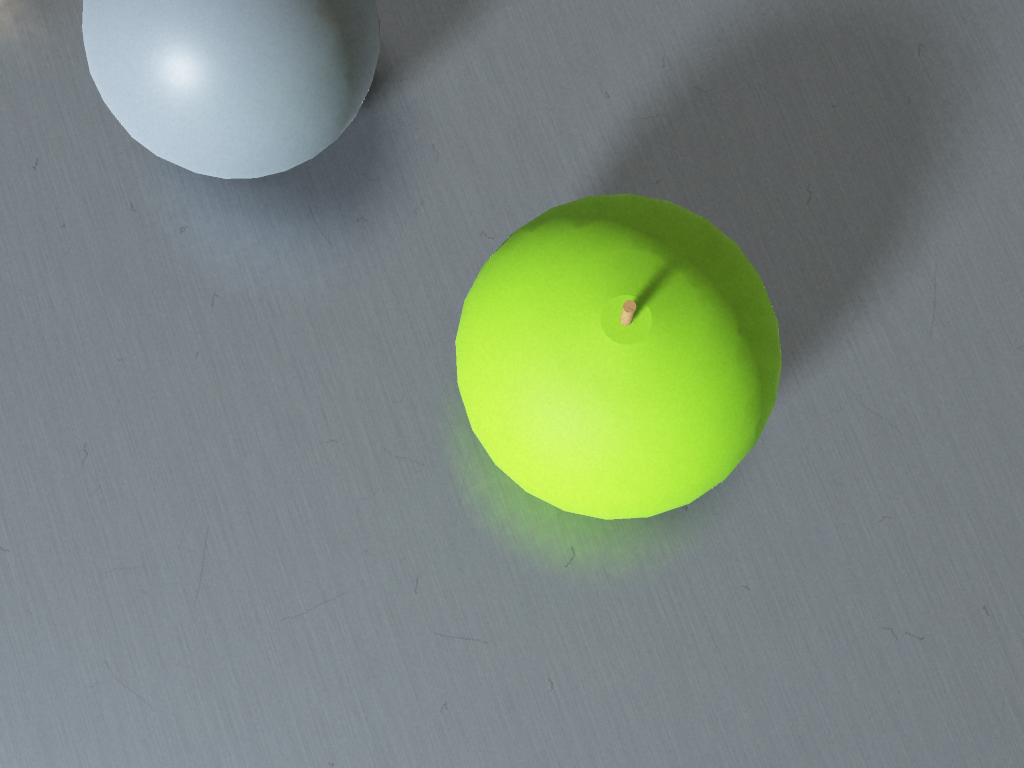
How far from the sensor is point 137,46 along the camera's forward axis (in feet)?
1.05

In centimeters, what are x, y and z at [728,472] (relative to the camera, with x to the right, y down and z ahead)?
(4.6, 1.9, 31.9)

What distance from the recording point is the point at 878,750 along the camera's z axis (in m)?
0.34

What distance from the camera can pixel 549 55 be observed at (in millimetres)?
381

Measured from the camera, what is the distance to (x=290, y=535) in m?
0.36

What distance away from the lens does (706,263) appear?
12.09 inches

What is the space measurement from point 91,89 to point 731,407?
7.27 inches

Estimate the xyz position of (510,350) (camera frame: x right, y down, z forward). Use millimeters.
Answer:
(0, -7, 305)

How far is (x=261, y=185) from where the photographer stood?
0.37 meters

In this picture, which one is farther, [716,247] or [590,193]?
[590,193]

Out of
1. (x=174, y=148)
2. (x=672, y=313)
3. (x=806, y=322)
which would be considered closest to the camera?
(x=672, y=313)

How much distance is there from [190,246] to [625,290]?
12.4 centimetres

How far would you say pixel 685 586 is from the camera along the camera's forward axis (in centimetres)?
35.3

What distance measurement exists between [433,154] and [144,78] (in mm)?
80

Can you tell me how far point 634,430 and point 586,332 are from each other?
0.02 metres

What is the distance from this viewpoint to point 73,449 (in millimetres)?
361

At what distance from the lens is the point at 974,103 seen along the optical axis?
0.38 meters

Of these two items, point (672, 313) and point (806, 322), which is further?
point (806, 322)

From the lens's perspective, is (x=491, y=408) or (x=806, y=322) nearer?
(x=491, y=408)

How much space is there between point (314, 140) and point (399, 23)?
58mm

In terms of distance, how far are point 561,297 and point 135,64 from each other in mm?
104

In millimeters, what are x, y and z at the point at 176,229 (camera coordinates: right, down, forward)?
(-82, -38, 372)

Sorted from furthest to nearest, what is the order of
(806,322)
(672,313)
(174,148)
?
1. (806,322)
2. (174,148)
3. (672,313)
